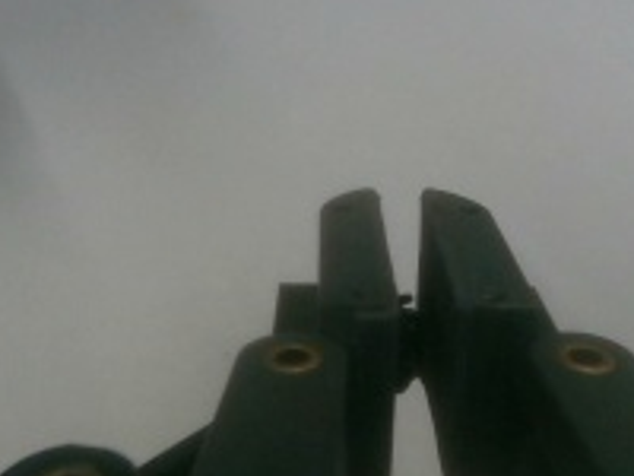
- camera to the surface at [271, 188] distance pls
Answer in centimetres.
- approximately 20.3 centimetres
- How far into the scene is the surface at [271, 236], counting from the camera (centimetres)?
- approximately 19.3 centimetres
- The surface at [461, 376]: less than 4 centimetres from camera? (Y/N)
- N
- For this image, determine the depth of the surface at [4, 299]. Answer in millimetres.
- approximately 187 millimetres
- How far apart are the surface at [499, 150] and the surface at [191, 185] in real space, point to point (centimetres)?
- approximately 9.3 centimetres
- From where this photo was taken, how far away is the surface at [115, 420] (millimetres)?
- approximately 165 millimetres
